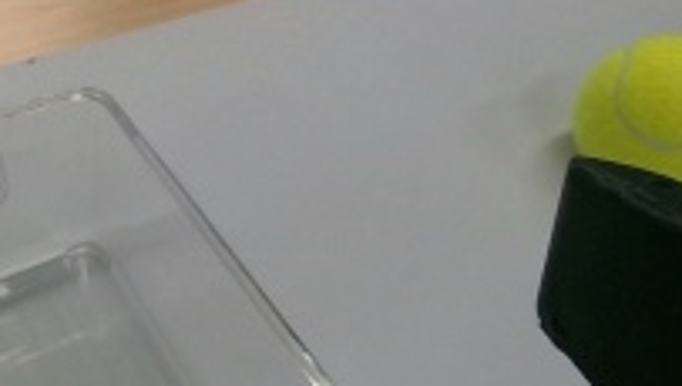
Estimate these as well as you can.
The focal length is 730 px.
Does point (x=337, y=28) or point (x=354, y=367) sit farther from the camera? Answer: Point (x=337, y=28)
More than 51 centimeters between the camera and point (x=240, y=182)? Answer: Nope
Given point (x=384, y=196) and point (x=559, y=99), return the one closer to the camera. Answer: Point (x=384, y=196)
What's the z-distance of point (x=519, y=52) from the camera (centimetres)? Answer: 41.7 centimeters
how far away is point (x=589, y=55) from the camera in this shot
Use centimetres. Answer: 42.9 centimeters
